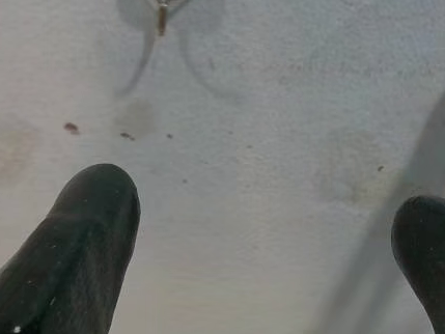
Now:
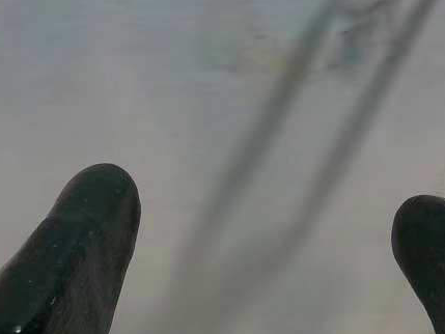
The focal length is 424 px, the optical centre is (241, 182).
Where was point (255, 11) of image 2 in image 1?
[371, 151]
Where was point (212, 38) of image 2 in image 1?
[327, 177]
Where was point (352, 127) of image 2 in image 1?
out of view
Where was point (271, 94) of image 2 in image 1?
[388, 227]
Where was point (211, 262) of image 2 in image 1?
out of view
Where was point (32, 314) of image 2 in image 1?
on the gripper
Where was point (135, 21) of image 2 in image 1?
[255, 166]
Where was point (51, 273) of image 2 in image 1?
on the gripper
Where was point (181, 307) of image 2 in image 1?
out of view
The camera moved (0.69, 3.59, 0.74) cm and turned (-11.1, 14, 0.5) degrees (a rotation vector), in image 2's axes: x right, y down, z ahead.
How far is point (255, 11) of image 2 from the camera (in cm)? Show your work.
In image 1: (371, 151)
Lens distortion: small
Without the rotation = (371, 151) rotated by (11.1, -14, -0.5) degrees = (265, 68)
Disparity in y = 68 - 11 = 57 px
Pixels from centre = 68 - 182 = -114 px
Depth = (focal length · move down - pixels from centre · move ahead) / disparity = (424 · 3.59 - (-114) · 0.74) / 57 = (1522.16 - (-84.36)) / 57 = 1606.52 / 57 = 28.2 cm
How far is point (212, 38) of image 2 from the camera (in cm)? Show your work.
In image 1: (327, 177)
Lens distortion: small
Without the rotation = (327, 177) rotated by (11.1, -14, -0.5) degrees = (222, 94)
Disparity in y = 94 - 38 = 56 px
Pixels from centre = 94 - 182 = -88 px
Depth = (focal length · move down - pixels from centre · move ahead) / disparity = (424 · 3.59 - (-88) · 0.74) / 56 = (1522.16 - (-65.12)) / 56 = 1587.28 / 56 = 28.3 cm
